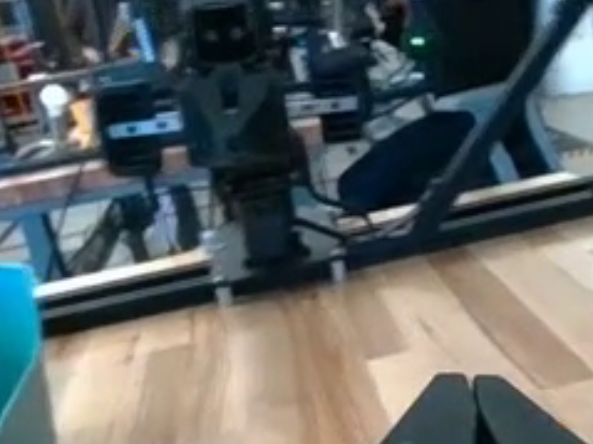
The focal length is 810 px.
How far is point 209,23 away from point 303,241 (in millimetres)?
268

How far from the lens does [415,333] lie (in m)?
0.613

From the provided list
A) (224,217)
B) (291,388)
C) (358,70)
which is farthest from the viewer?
(224,217)

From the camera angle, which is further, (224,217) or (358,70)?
(224,217)

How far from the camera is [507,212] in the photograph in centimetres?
80.1

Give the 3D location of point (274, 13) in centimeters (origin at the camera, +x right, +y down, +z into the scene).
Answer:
(-1.4, -15.3, 61.6)

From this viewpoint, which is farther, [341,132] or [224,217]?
[224,217]

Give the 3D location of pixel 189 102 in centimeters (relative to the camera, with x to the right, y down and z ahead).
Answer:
(-7.0, -8.0, 57.2)

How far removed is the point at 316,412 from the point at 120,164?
230mm

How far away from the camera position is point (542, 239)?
0.753 m

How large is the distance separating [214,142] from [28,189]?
4.528 ft

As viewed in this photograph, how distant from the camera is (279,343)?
25.66 inches

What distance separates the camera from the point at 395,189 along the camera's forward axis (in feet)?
7.409

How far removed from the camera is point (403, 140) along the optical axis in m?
2.229

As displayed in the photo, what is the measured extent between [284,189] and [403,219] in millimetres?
121

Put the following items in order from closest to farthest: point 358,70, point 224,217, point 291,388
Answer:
point 291,388 → point 358,70 → point 224,217

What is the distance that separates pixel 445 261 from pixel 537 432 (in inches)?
26.72

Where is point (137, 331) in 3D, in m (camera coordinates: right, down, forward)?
(-0.142, 0.101, 0.753)

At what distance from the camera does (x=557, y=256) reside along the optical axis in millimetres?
700

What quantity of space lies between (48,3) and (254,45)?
15.272 ft

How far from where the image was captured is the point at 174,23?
63.7 centimetres

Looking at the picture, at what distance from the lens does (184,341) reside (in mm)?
705
